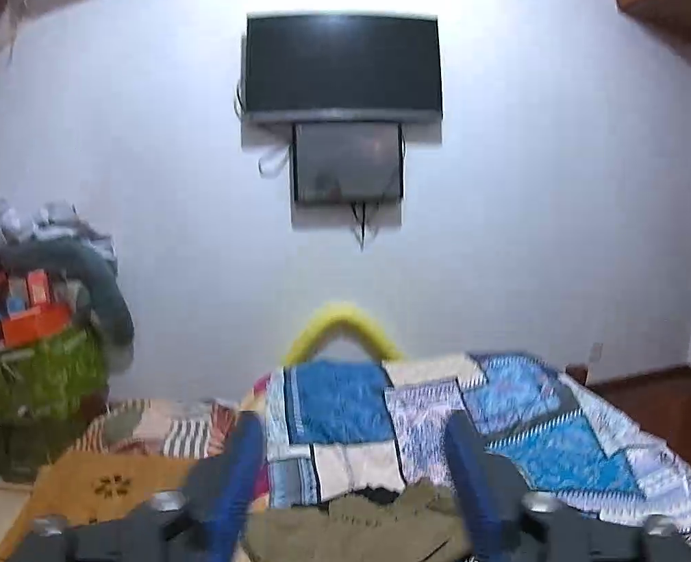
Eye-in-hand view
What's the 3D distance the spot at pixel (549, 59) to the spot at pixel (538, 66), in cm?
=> 8 cm
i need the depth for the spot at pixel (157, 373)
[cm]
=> 161 cm
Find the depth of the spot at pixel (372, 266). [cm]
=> 162 cm
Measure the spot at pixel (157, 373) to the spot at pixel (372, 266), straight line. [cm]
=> 99 cm
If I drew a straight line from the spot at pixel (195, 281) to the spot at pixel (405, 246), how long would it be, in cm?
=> 83 cm
